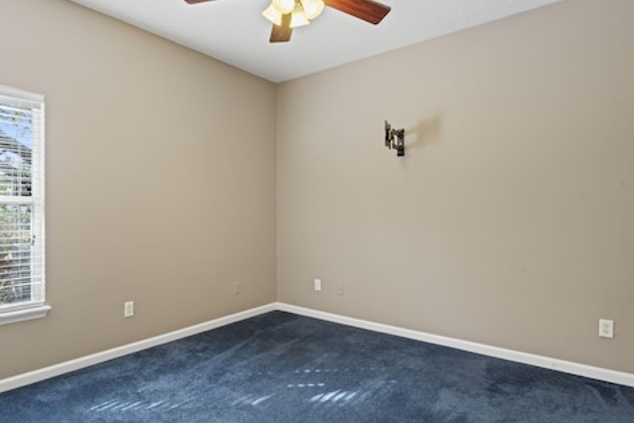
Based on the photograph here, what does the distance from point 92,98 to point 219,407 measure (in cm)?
239

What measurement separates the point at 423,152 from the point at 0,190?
128 inches

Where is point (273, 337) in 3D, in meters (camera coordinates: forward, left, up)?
(3.58, 0.42, -1.17)

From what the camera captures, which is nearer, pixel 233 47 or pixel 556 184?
pixel 556 184

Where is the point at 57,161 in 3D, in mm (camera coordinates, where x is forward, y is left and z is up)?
(2640, 1853, 354)

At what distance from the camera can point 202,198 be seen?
373 centimetres

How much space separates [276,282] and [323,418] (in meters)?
2.45

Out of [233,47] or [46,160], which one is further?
[233,47]

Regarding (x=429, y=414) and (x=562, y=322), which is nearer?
(x=429, y=414)

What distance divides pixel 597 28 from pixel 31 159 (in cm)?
398

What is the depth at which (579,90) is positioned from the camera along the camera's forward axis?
2.94 meters

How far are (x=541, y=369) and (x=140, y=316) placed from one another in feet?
10.3

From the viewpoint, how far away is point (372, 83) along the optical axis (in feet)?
12.8

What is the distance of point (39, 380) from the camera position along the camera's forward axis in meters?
2.51

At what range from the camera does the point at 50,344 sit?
2600mm

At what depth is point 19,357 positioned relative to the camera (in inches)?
96.0

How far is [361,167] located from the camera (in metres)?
3.98

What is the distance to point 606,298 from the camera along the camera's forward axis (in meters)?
2.86

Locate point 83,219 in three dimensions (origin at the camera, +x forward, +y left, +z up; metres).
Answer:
(2.80, 1.75, -0.06)

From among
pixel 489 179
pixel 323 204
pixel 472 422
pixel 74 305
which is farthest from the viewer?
pixel 323 204

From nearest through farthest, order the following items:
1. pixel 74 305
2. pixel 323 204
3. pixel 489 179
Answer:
pixel 74 305 → pixel 489 179 → pixel 323 204

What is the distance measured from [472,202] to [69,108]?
321 cm

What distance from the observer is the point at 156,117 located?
331cm
